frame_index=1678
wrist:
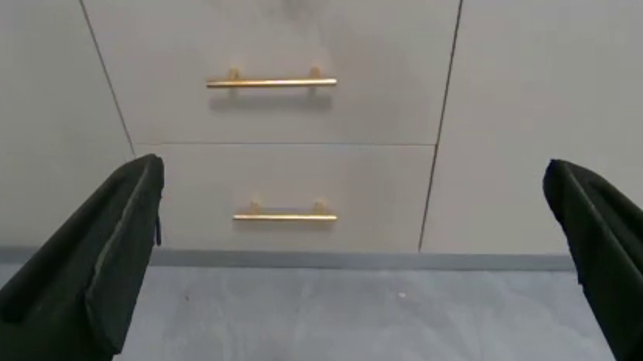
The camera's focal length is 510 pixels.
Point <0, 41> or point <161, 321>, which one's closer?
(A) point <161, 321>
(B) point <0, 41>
B
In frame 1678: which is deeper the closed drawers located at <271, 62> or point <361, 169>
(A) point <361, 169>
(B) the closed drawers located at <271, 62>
A
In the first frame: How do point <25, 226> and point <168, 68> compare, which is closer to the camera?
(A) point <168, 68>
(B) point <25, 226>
A
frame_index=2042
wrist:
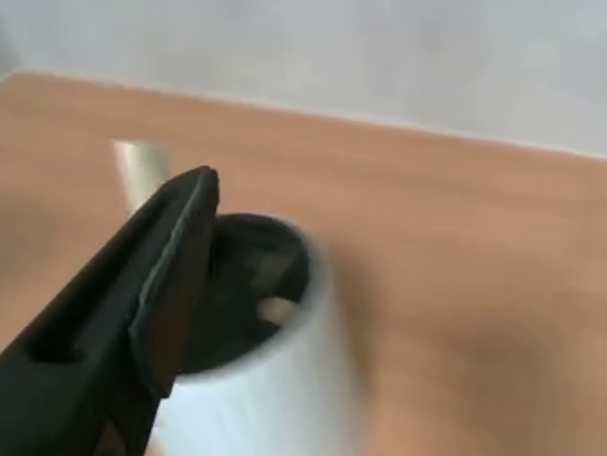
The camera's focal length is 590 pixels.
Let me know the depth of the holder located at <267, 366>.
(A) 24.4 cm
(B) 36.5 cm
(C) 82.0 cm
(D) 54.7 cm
B
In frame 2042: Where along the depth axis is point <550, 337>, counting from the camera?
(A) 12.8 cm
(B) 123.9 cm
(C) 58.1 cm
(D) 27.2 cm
C
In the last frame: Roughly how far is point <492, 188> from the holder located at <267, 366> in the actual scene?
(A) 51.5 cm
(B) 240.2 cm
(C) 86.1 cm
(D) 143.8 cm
A
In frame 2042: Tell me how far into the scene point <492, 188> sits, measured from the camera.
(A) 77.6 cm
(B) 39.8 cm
A
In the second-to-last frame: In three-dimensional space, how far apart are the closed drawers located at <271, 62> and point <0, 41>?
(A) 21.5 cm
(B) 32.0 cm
B
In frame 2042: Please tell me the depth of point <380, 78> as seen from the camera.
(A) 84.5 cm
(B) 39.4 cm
A
